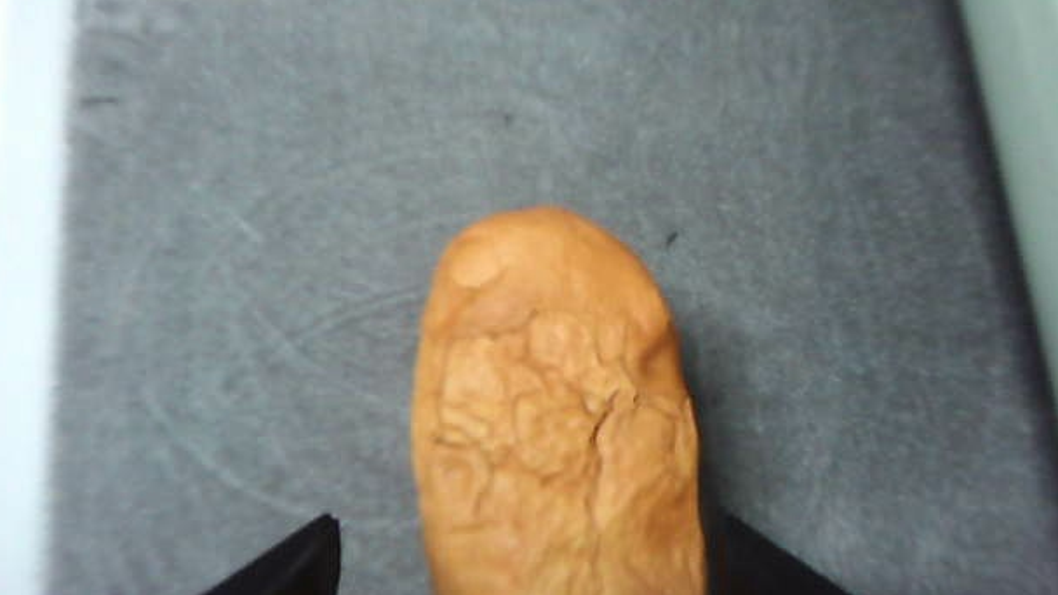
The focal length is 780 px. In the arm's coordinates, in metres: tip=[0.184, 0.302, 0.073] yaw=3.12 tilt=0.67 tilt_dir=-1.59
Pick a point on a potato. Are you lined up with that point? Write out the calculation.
Potato: at (562, 477)
Where the gripper would land if lowered vertically: (528, 538)
Error right in the picture ≈ 0.005 m
Error up in the picture ≈ 0.008 m
Picture right, in the arm's axes = (cos(yaw), sin(yaw)) = (cos(3.12), sin(3.12)) = (-1.000, 0.022)
Picture up, in the arm's axes = (-sin(yaw), cos(yaw)) = (-0.022, -1.000)
Move = error right × picture right + error up × picture up = 0.005 × (-1.000, 0.022) + 0.008 × (-0.022, -1.000) = (-0.005, -0.008) m
Target = tip + move = (0.184, 0.302) + (-0.005, -0.008) = (0.179, 0.294) m
Length of the move = √((-0.005)² + (-0.008)²) = 0.009 m
Lined up (within 0.02 m)? 0.009 < 0.02, so yes
